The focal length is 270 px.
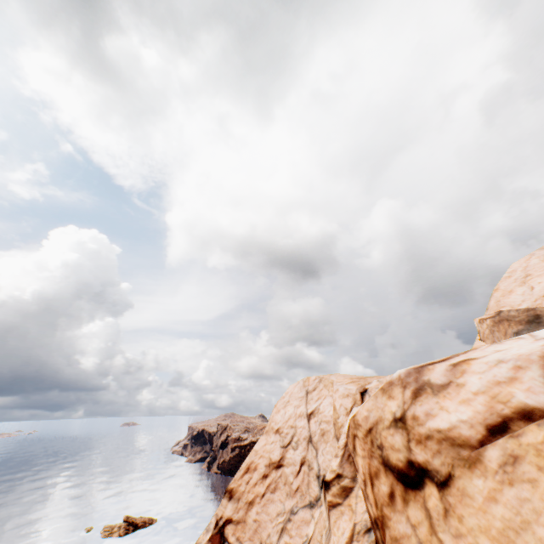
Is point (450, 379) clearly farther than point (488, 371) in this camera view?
Yes

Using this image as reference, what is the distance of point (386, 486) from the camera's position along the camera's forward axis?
11633 millimetres

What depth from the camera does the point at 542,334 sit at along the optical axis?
412 inches

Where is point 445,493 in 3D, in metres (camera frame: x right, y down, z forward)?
(5.99, 7.63, 9.38)

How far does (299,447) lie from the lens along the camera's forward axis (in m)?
40.7

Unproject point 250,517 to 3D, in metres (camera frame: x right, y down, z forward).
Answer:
(-3.11, 35.22, 39.06)

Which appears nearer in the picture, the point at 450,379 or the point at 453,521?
the point at 453,521

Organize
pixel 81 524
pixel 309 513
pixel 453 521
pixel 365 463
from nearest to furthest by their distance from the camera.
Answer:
pixel 453 521 → pixel 365 463 → pixel 309 513 → pixel 81 524

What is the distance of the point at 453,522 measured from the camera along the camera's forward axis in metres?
8.91

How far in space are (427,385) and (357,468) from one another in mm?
6273

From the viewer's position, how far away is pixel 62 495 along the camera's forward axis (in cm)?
7644

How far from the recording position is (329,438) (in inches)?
1427

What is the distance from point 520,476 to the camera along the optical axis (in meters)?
7.70

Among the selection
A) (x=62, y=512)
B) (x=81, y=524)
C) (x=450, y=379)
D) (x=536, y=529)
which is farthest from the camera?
(x=62, y=512)

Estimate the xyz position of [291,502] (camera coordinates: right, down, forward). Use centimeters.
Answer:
(264, 3046, 3591)

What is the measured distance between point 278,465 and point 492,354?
41.7 m

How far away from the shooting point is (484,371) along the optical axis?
33.1 feet

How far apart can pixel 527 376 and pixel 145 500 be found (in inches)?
3698

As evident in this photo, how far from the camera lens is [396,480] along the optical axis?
11.2 m

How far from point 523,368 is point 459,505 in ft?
16.4

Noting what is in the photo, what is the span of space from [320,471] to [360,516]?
22.6 metres

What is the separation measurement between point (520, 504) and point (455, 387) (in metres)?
3.60

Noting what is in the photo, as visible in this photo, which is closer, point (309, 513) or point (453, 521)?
point (453, 521)
